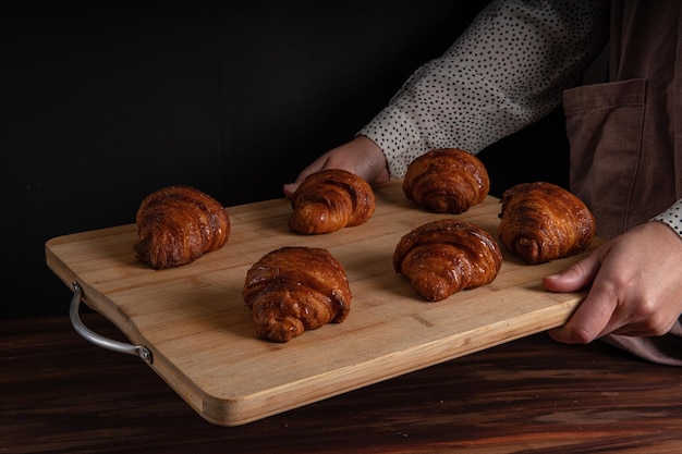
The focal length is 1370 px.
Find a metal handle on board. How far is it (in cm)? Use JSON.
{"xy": [100, 338], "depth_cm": 112.0}
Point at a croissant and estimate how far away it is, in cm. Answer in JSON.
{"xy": [295, 292], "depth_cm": 112.8}
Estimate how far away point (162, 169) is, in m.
1.660
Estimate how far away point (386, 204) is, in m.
1.447
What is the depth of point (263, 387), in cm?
104.2
